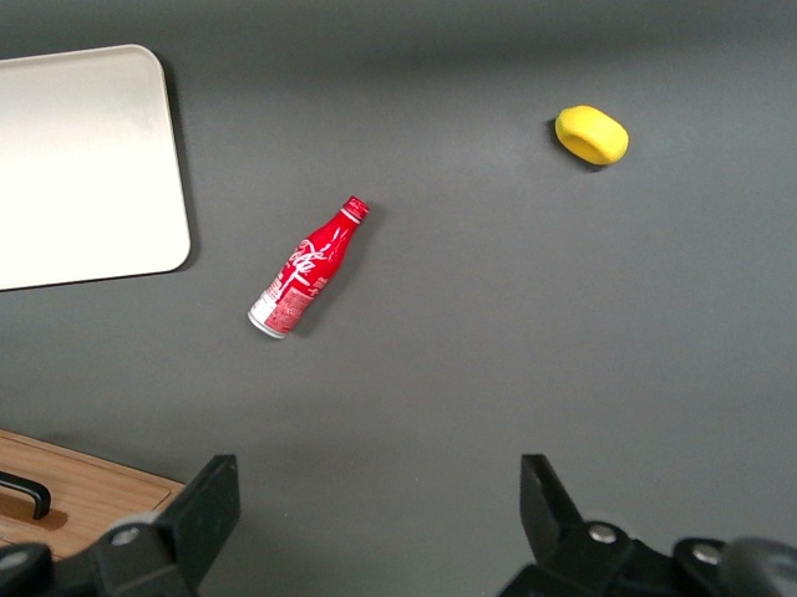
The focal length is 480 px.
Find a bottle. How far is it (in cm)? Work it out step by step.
Pixel: (319, 254)
Edges: (263, 330), (360, 201)
Span in the image = √((360 − 263)² + (330 − 201)²) = 161 px
Real span ≈ 18.7 cm
Depth = focal length × real span / span in the image = 480 × 18.7 / 161 = 55.8 cm
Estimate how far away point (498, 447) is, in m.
0.61
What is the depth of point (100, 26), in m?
0.57
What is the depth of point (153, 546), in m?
0.09
